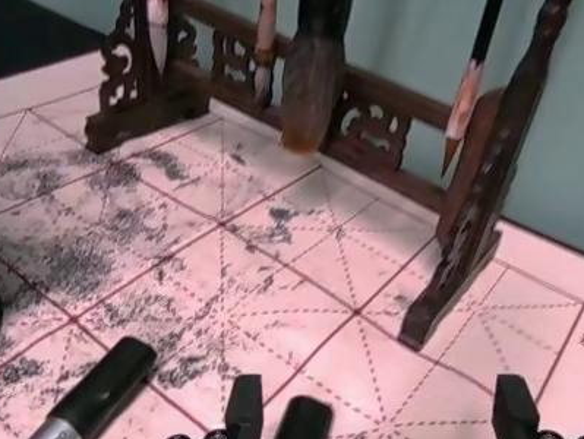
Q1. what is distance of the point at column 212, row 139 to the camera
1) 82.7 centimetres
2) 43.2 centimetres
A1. 2

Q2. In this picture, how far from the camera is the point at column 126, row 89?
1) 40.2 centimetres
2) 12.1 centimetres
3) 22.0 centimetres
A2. 1

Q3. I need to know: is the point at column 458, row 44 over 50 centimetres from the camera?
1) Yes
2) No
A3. 2

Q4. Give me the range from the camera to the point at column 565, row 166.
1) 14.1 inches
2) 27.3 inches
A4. 1

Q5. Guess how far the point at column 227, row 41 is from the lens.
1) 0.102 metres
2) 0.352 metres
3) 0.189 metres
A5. 2

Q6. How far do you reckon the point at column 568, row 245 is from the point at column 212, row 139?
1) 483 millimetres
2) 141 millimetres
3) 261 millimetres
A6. 3

